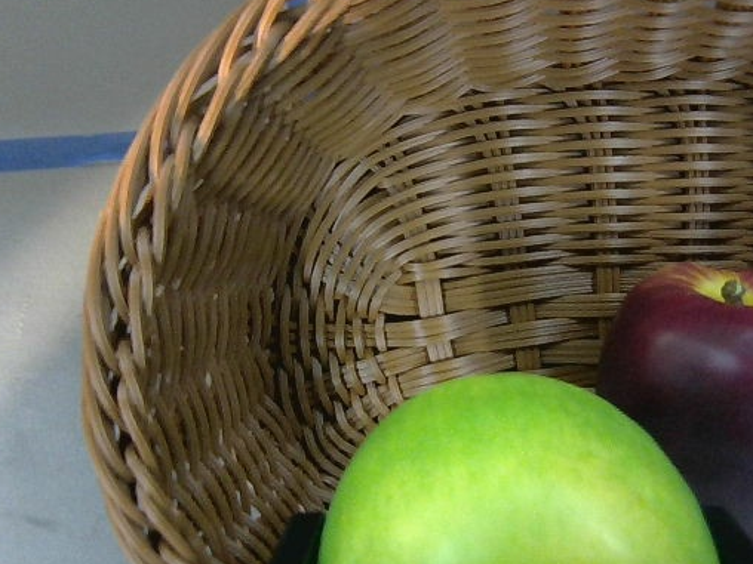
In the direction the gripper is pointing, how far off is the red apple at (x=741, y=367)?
0.027 m forward.
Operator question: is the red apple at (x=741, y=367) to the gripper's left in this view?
No
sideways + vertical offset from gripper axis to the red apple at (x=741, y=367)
0.065 m right and 0.033 m up.
